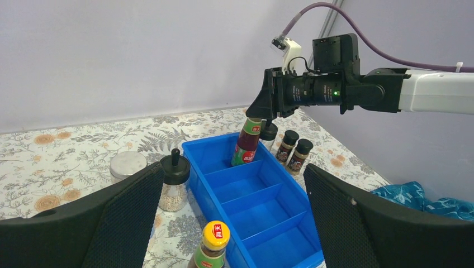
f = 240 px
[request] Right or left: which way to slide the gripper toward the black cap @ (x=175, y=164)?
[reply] left
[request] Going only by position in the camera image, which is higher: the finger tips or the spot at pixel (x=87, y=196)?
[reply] the finger tips
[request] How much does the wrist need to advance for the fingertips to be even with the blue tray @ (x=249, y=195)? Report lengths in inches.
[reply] 6.1 inches
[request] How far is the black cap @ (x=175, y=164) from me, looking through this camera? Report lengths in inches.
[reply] 18.0 inches
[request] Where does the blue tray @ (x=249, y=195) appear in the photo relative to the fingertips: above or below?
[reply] below
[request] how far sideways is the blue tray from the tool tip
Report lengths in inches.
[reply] right by 1.0 inches
